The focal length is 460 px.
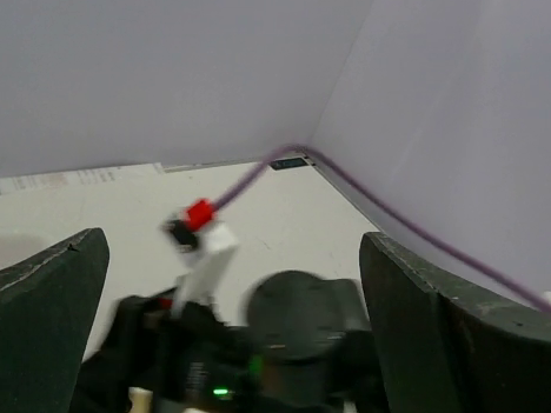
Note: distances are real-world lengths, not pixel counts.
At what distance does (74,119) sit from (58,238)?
0.684ft

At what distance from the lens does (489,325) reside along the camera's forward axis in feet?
0.248

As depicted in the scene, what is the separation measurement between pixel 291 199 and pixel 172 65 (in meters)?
0.358

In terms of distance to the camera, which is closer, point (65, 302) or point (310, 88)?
point (65, 302)

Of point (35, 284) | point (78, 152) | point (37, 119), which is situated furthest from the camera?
point (78, 152)

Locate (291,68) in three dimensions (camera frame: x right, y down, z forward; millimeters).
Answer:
(33, -290, 967)

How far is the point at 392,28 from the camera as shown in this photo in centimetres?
94.6

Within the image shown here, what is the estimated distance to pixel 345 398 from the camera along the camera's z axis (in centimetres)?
28.0

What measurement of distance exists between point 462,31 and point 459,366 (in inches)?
34.94

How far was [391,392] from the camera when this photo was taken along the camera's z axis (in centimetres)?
12.0

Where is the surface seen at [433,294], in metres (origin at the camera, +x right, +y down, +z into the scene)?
(0.031, 0.017, 0.093)

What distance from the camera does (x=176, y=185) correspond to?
0.873 metres

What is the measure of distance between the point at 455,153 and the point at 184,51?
537 mm

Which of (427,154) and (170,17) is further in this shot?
(427,154)

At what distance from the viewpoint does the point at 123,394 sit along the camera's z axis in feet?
0.974

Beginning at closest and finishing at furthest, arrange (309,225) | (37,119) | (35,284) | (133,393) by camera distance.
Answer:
(35,284) → (133,393) → (37,119) → (309,225)

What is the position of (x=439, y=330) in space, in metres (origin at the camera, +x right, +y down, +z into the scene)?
(0.031, 0.023, 0.090)

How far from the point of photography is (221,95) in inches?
35.80

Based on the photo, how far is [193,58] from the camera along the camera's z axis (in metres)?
0.810

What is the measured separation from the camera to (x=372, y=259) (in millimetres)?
138

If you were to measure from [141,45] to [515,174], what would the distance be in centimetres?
67.0

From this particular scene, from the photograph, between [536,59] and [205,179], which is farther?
[205,179]

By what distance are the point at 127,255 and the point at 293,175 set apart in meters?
0.454
